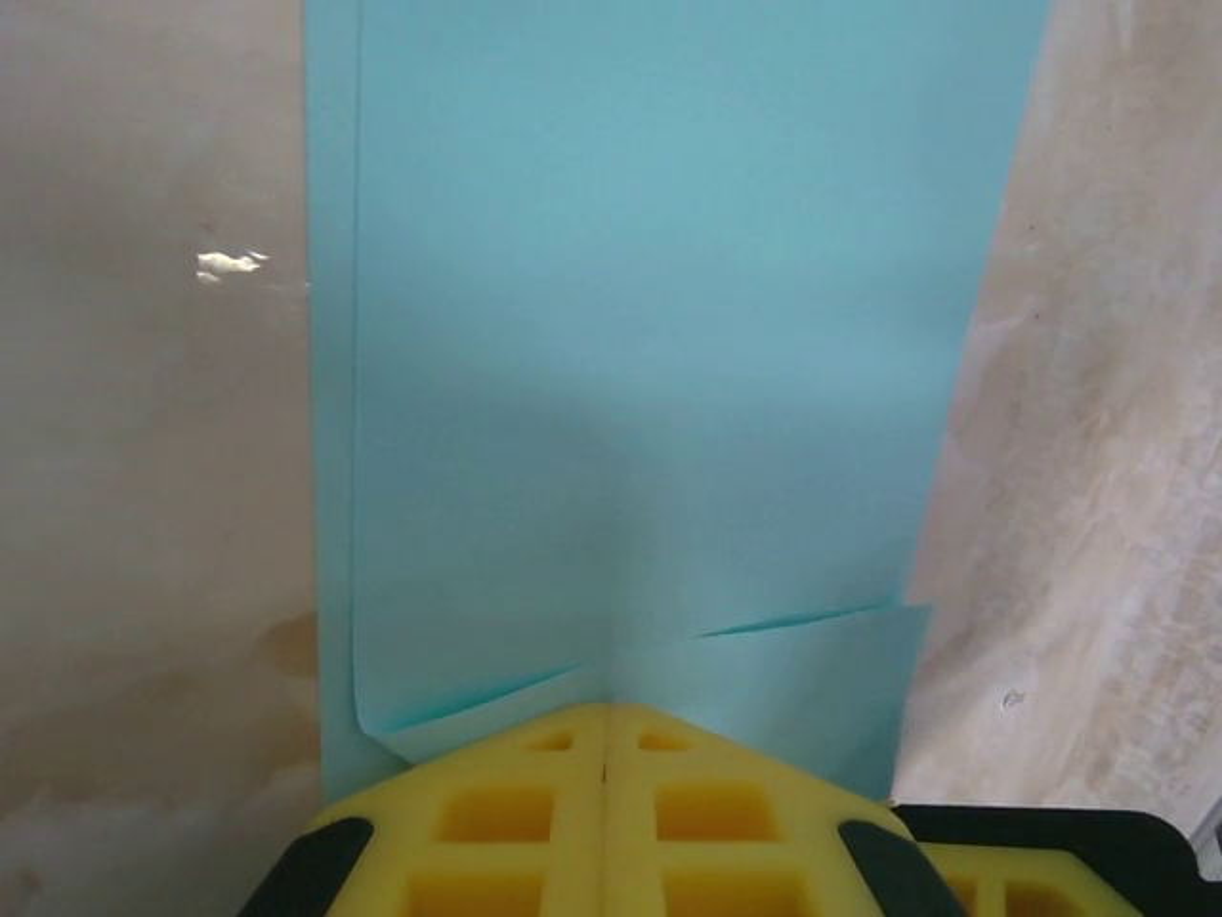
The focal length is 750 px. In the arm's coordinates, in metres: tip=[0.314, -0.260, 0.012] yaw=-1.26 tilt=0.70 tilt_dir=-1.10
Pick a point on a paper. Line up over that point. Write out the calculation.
Paper: at (646, 253)
Where the gripper would land: (600, 735)
Offset right in the picture ≈ 0.006 m
Offset up in the picture ≈ 0.058 m
Picture right, in the arm's axes = (cos(yaw), sin(yaw)) = (cos(-1.26), sin(-1.26)) = (0.306, -0.952)
Picture up, in the arm's axes = (-sin(yaw), cos(yaw)) = (0.952, 0.306)
Move = offset right × picture right + offset up × picture up = 0.006 × (0.306, -0.952) + 0.058 × (0.952, 0.306) = (0.057, 0.012) m
Goal = tip + move = (0.314, -0.260) + (0.057, 0.012) = (0.371, -0.248) m
Length of the move = √(0.057² + 0.012²) = 0.058 m
Lined up before moving (within 0.02 m)? 0.058 ≥ 0.02, so no
